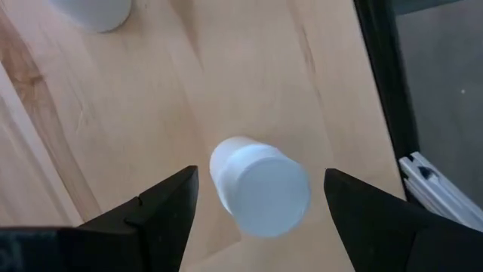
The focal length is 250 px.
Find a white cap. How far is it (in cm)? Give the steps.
Location: (260, 180)
Endpoints: (226, 208), (291, 160)
Apparent size = √((291 - 226)² + (208 - 160)²) = 81 px
True size ≈ 3.5 cm
Depth = focal length × true size / apparent size = 250 × 3.5 / 81 = 10.8 cm
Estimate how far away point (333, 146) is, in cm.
19.9
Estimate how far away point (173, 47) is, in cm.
16.3
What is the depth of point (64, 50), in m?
0.15
